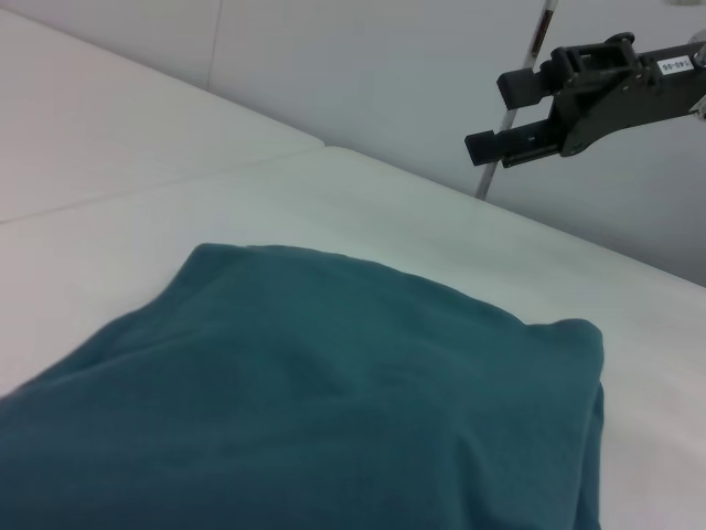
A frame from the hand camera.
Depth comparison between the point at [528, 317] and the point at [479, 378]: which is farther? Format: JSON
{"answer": "point at [528, 317]"}
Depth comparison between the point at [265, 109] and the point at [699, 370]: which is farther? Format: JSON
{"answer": "point at [265, 109]"}
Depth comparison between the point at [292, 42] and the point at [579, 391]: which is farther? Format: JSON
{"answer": "point at [292, 42]"}
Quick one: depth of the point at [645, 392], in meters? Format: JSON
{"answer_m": 0.432}
